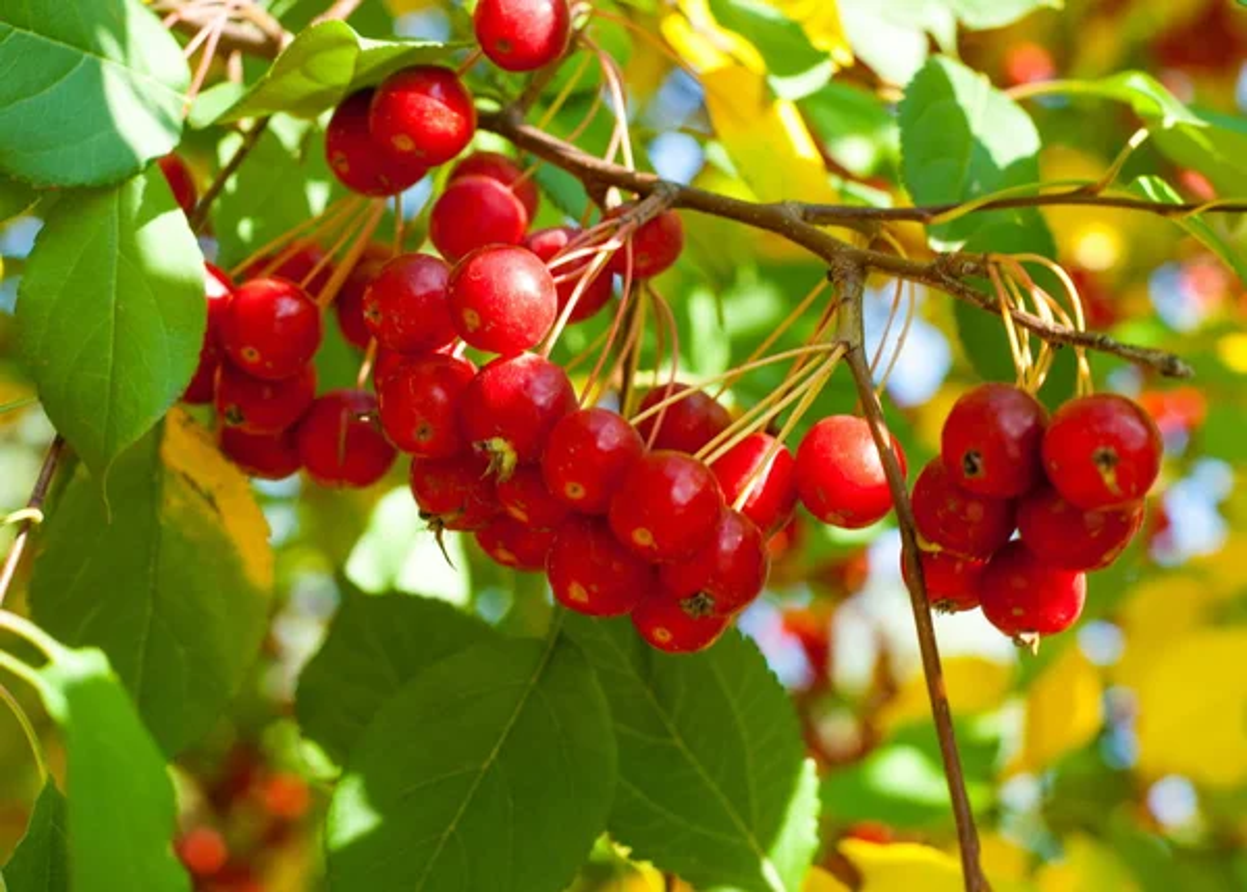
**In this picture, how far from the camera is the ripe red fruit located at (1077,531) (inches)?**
9.2 inches.

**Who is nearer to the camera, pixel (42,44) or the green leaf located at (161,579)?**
Pixel (42,44).

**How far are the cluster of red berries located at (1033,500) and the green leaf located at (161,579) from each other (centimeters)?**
13.1 centimeters.

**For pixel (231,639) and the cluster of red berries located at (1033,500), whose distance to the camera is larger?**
Pixel (231,639).

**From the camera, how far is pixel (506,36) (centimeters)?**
27.9 centimeters.

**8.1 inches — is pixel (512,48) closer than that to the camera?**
Nope.

